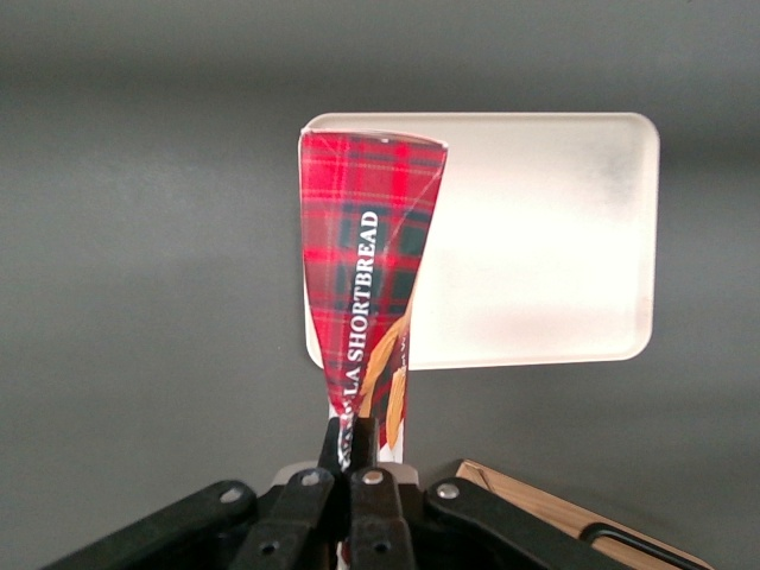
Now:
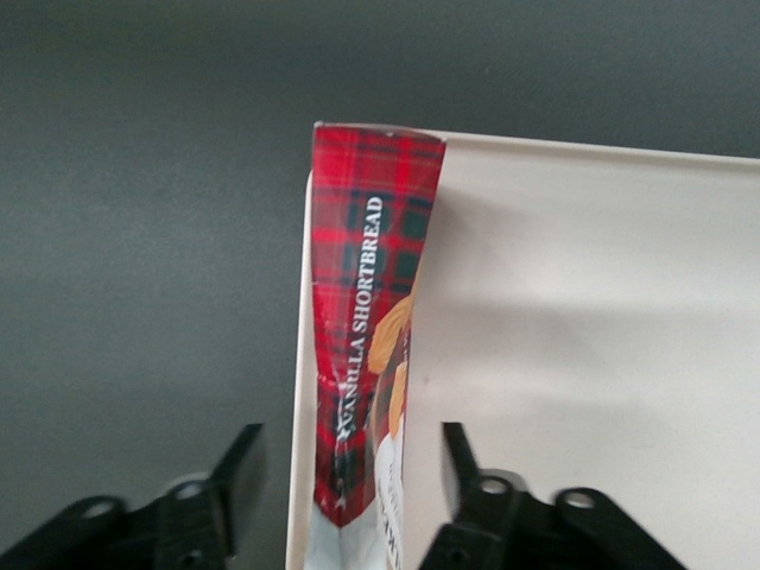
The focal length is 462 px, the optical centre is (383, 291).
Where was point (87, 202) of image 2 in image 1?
[185, 165]
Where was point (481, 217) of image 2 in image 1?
hidden
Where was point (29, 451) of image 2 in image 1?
[167, 299]
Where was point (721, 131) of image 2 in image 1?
[508, 99]
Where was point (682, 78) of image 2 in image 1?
[485, 74]
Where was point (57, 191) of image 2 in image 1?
[170, 161]
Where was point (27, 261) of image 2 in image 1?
[157, 199]
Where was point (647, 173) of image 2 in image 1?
[472, 125]
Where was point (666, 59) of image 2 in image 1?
[475, 65]
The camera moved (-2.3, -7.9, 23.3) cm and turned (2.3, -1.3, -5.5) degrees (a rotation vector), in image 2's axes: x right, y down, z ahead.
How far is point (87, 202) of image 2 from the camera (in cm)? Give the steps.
In image 1: (185, 165)
Lens distortion: small
With the camera's turn undone = (185, 165) rotated by (-2.3, 1.3, 5.5) degrees = (211, 168)
Shift in x = 211 − 87 = 124 px
Pixels from centre = 211 − 383 = -172 px
Depth = (focal length × move right − pixels from centre × move ahead) ÷ shift = (462 × (-2.3) − (-172) × 23.3) ÷ 124 = (-1062.6 − (-4007.6)) ÷ 124 = 2945 ÷ 124 = 23.8 cm
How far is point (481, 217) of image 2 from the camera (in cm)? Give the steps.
In image 1: hidden, so can't triangulate
Depth by eye ≈ 24.1 cm
